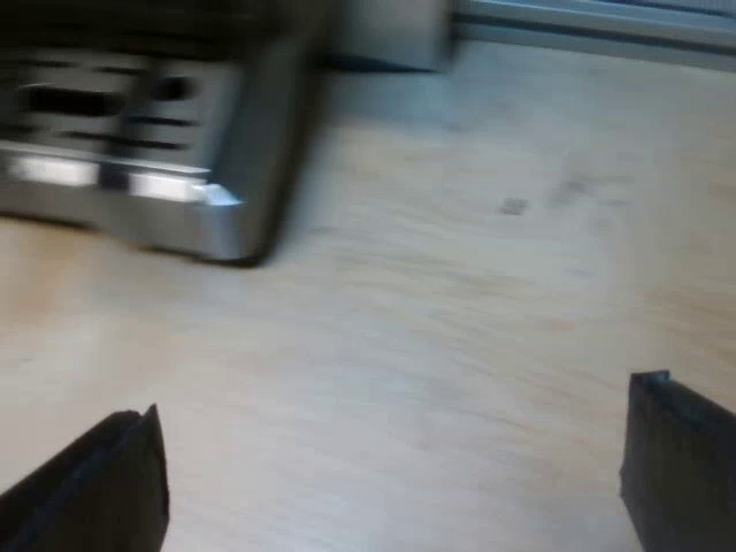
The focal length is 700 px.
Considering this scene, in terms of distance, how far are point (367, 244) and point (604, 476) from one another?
170 millimetres

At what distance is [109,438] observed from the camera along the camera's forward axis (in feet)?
0.298

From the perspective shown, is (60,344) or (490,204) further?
(490,204)

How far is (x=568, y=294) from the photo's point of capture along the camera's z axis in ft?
1.221

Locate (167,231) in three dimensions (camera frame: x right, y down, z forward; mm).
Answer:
(-110, -30, 366)

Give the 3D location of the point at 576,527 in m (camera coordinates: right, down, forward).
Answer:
(0.088, 0.106, 0.314)

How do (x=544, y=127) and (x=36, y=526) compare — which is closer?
(x=36, y=526)

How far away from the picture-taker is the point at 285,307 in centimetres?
37.4

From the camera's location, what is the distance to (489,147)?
1.389 ft

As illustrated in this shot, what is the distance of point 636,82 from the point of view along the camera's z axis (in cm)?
44.5

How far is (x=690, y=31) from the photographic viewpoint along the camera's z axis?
0.437m

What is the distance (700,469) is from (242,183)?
0.976 feet

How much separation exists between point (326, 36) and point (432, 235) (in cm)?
15.3

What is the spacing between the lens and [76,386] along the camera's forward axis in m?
0.356

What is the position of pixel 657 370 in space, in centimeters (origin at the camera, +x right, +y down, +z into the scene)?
(13.7, 4.1, 34.9)

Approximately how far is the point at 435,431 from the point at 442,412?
0.034ft

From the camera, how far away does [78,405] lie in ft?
1.154

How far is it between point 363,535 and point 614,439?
12.5 cm

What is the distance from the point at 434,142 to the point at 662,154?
5.28 inches

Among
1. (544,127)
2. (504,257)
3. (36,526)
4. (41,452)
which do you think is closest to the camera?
(36,526)

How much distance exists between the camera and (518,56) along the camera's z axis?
0.459 metres

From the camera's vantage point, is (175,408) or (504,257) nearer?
(175,408)

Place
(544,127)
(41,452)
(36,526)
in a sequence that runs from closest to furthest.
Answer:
(36,526), (41,452), (544,127)
